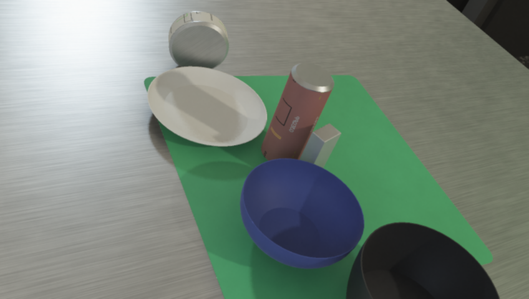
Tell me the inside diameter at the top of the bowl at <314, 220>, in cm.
14
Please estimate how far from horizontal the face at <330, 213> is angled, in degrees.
46
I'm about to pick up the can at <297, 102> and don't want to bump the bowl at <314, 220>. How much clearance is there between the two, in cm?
4
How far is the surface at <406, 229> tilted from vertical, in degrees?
2
